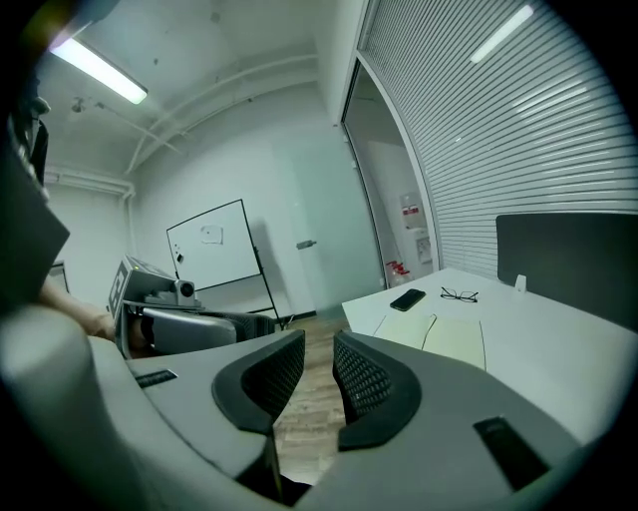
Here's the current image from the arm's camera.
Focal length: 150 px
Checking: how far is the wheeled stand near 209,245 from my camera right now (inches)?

That's 60.0 in.

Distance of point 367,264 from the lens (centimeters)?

I'd estimate 167.5 cm.

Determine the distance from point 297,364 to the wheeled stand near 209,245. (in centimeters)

Roughly 191.5 cm in a straight line.

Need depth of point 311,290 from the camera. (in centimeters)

Roughly 170.3 cm from the viewpoint.

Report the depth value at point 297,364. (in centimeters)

Its depth is about 8.7 cm.

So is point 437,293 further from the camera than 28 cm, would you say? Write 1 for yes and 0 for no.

1

